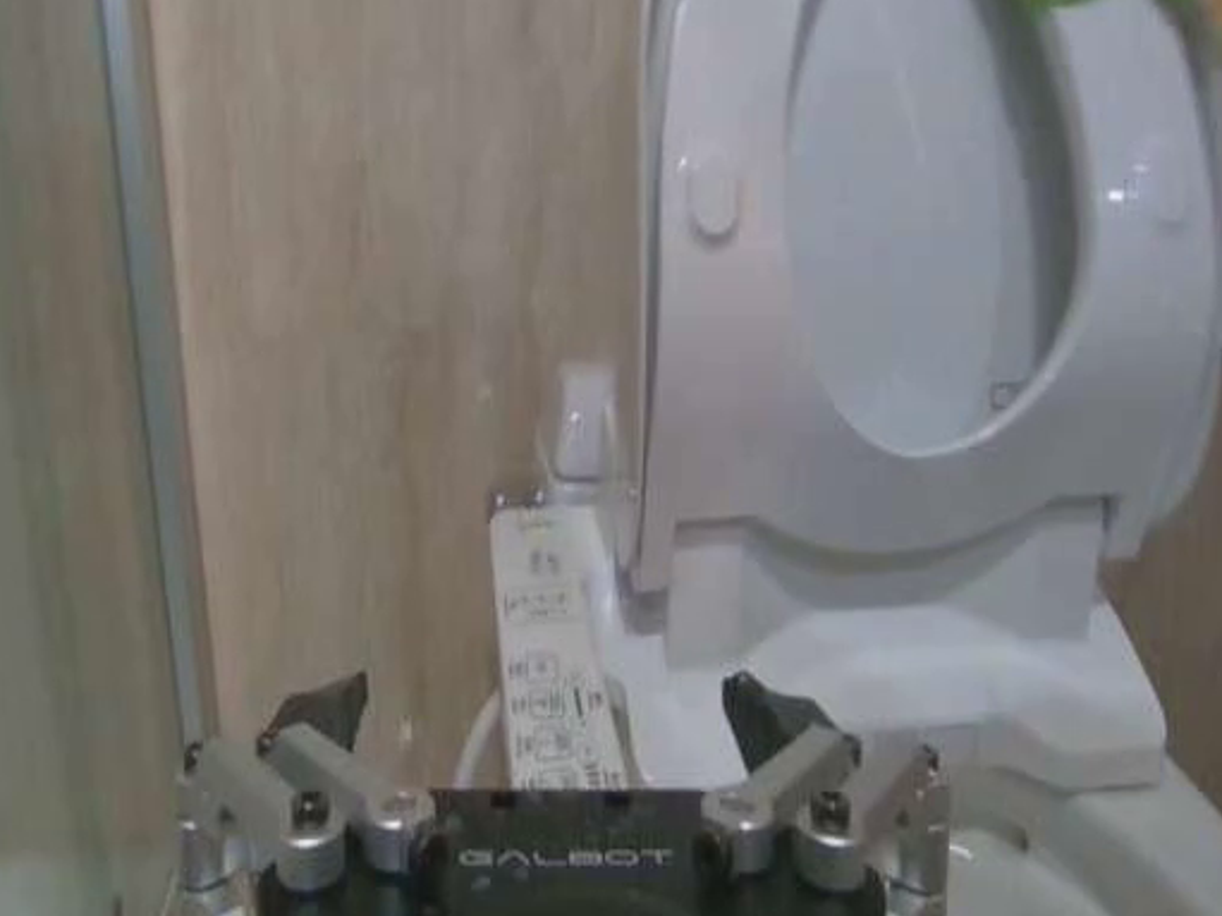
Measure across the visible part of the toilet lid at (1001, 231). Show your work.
Real size ≈ 35.3 cm
Edges: (649, 231), (1216, 231)
Size in pixels = 1216 - 649 = 567 px
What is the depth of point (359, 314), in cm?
78.3
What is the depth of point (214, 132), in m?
0.745
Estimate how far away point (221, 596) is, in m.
0.807
